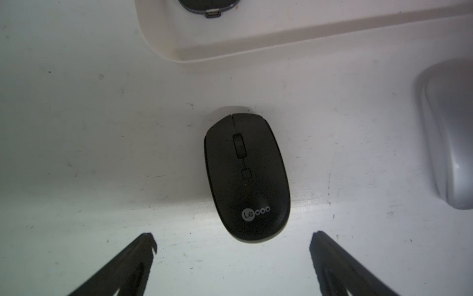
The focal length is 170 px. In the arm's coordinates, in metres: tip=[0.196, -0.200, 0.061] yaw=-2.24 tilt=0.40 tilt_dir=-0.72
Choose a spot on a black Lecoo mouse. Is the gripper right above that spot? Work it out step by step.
Black Lecoo mouse: pixel (246, 177)
Going straight down, the gripper lands at: (233, 214)
Gap right in the picture ≈ 0.010 m
Gap up in the picture ≈ 0.027 m
Picture right, in the arm's axes = (cos(yaw), sin(yaw)) = (cos(-2.24), sin(-2.24)) = (-0.620, -0.784)
Picture up, in the arm's axes = (-sin(yaw), cos(yaw)) = (0.784, -0.620)
Move = gap right · picture right + gap up · picture up = 0.010 · (-0.620, -0.784) + 0.027 · (0.784, -0.620) = (0.015, -0.025) m
Target = tip + move = (0.196, -0.200) + (0.015, -0.025) = (0.211, -0.225) m
Length of the move = √(0.015² + (-0.025)²) = 0.029 m
Lined up (within 0.02 m)? 0.029 ≥ 0.02, so no
